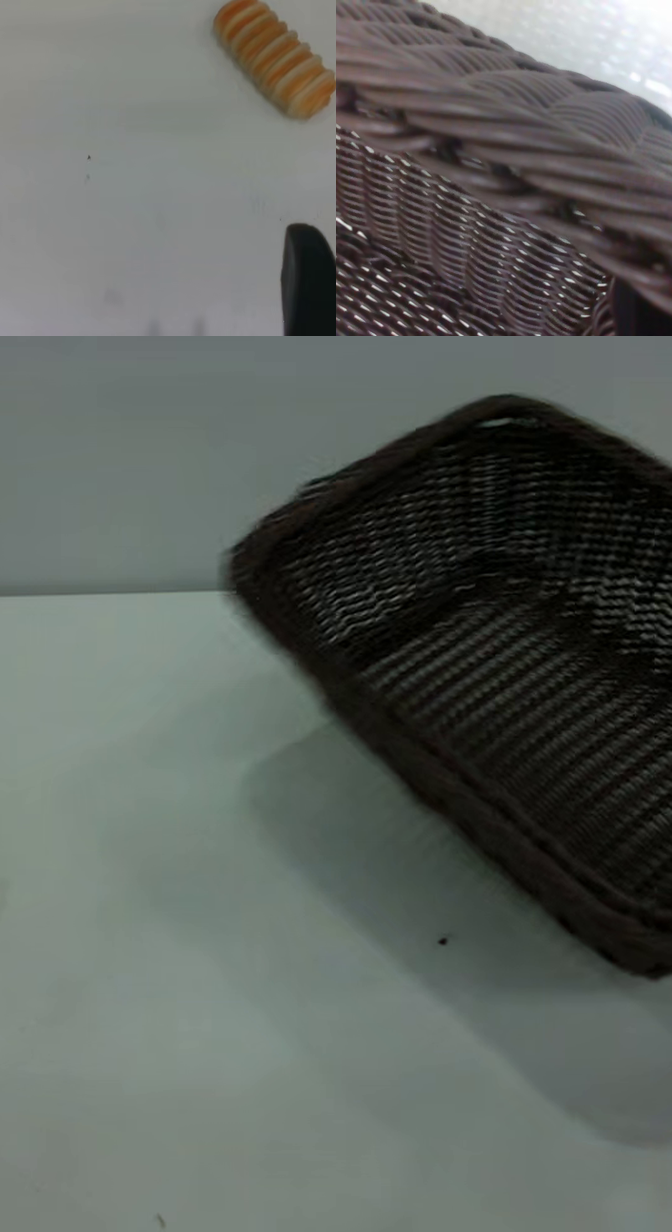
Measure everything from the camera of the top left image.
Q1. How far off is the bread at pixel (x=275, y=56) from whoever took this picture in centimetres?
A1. 48.8 cm

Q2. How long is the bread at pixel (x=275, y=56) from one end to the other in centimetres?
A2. 14.5 cm

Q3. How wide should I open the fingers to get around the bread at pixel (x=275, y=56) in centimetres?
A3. 6.3 cm

